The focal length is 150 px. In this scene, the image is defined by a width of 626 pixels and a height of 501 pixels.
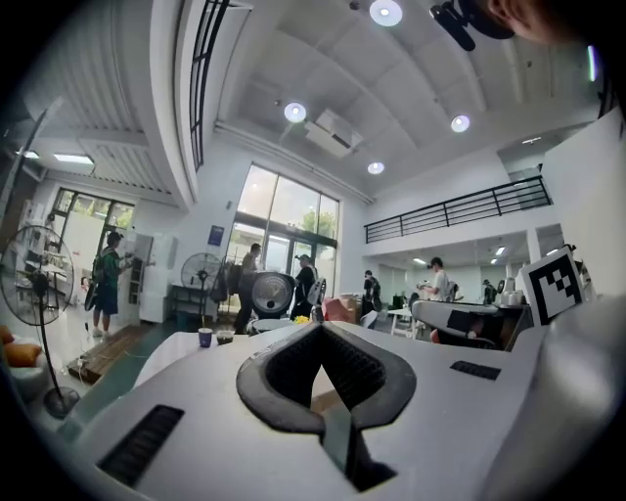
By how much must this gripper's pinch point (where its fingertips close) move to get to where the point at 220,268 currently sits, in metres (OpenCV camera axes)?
(-2.135, 0.373, 2.783)

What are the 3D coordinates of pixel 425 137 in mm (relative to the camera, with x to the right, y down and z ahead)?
(3566, -3696, 3548)

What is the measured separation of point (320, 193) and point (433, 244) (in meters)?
4.122

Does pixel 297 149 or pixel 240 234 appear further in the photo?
pixel 297 149

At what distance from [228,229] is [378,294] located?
435.2 centimetres

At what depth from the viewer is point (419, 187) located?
168.59 inches

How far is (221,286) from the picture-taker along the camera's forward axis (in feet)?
8.918

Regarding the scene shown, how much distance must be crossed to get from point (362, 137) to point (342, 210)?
2.608 metres

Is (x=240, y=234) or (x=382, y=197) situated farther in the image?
(x=382, y=197)

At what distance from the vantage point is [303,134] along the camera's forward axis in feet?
13.332

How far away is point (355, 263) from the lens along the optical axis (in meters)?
5.430

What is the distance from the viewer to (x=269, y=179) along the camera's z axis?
4.204 m

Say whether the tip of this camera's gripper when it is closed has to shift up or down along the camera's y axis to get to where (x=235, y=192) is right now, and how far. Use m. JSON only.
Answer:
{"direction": "up", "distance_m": 1.506}

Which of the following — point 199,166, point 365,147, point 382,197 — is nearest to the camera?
point 199,166

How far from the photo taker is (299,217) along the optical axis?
15.335ft

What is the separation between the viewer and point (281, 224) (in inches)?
166.00

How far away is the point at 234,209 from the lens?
330.7cm

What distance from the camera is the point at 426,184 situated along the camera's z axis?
405.6cm

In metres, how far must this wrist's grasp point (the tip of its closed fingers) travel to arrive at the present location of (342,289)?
5.056

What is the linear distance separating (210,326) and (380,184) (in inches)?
282.90

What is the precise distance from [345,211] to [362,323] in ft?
14.450

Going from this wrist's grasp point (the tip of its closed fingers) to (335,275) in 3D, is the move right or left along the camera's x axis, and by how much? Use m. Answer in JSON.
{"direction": "right", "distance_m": 0.593}

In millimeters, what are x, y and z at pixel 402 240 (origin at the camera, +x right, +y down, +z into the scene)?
(2774, -293, 4486)

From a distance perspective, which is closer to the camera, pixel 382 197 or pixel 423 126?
pixel 423 126

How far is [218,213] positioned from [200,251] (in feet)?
3.230

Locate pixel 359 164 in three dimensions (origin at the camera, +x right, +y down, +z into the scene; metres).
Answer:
(1.662, -3.381, 5.368)

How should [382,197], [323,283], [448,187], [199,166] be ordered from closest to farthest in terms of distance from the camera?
[323,283] → [199,166] → [448,187] → [382,197]
